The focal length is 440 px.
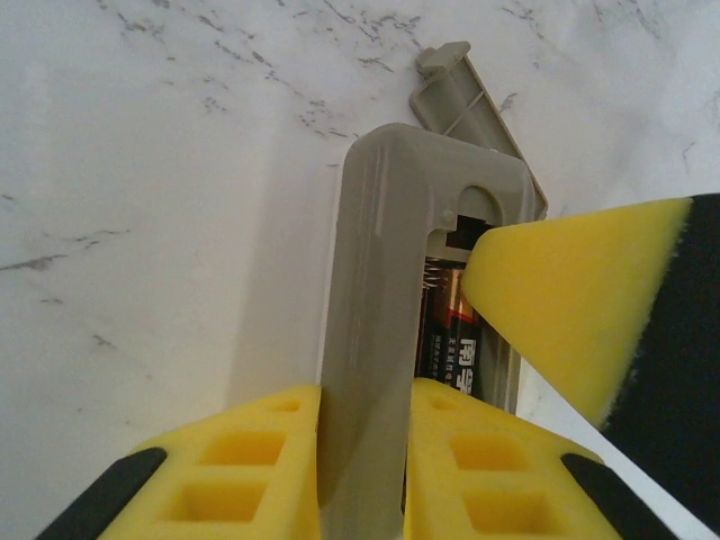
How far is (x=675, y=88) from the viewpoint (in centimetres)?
19.0

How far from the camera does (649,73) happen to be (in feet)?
0.581

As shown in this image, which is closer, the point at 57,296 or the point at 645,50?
the point at 57,296

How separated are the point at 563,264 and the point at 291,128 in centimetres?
6.0

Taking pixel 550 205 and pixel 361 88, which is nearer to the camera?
pixel 361 88

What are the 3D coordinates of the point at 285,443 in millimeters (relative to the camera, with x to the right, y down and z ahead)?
(-11, 27, 67)

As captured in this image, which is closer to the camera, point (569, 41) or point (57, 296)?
point (57, 296)

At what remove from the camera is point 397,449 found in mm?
83

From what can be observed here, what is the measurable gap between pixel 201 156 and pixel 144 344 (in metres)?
0.036

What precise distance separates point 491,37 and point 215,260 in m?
0.101

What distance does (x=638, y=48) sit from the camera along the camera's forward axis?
17.2 cm

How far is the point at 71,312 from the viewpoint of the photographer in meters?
0.073

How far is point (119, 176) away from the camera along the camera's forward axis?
76mm

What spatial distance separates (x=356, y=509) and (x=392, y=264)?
4.7cm

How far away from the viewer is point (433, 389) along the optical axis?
0.085 metres

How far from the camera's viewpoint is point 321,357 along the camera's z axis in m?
0.098

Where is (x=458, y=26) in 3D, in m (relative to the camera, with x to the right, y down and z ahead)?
(0.027, -0.066, 0.119)

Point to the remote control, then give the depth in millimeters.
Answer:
[371, 315], 85 millimeters
